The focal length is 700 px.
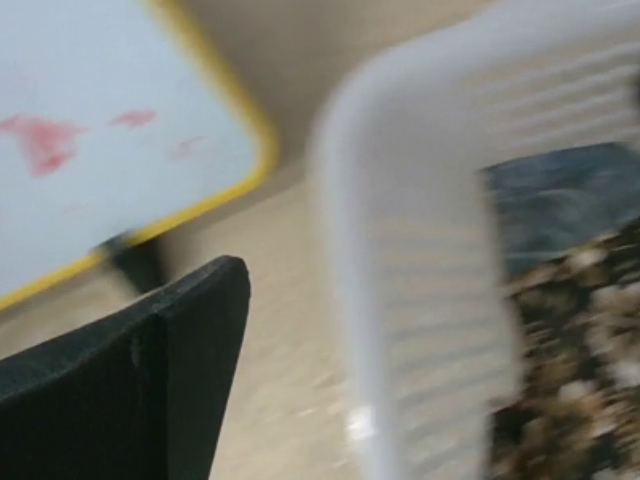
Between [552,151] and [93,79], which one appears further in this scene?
[93,79]

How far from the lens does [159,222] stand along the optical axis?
0.355 meters

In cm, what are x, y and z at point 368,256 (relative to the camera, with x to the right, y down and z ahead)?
(1.5, 0.5, 21.2)

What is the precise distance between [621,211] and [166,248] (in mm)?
227

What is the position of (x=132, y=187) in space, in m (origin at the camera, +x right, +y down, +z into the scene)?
(-0.084, -0.025, 0.343)

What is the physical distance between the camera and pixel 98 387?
0.315 ft

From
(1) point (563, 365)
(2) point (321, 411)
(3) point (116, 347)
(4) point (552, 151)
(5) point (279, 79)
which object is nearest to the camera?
(3) point (116, 347)

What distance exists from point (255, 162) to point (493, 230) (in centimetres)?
11.8

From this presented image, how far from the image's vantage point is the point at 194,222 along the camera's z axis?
370mm

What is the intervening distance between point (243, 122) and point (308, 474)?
0.162 metres

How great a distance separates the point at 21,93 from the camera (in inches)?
12.36

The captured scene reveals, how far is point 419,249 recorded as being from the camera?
233mm

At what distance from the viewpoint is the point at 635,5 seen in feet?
0.664

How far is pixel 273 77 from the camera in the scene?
36.2 centimetres

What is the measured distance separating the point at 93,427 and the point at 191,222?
280 millimetres

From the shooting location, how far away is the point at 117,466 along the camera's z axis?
0.102 meters

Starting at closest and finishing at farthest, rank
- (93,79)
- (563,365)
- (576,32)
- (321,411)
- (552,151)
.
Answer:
(576,32), (563,365), (552,151), (93,79), (321,411)

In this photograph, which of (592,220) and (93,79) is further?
(93,79)

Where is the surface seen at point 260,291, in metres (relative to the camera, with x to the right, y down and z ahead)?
(-0.027, 0.024, 0.352)

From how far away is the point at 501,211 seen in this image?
273 millimetres

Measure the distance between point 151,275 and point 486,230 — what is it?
6.89 inches

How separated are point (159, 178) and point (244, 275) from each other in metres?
0.195
